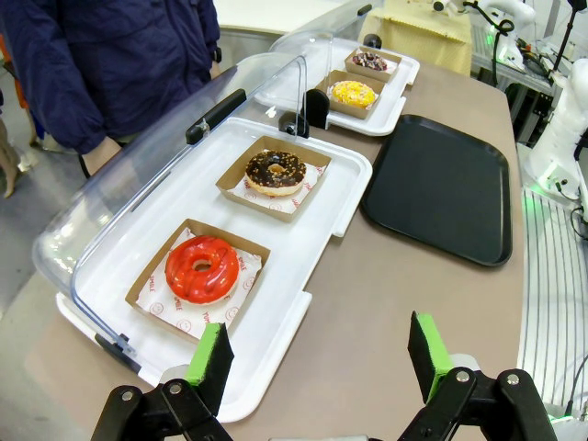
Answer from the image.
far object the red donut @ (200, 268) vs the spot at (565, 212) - the spot at (565, 212)
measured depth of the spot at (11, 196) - 1653 millimetres
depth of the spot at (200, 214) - 488 millimetres
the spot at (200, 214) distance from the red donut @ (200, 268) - 114 millimetres
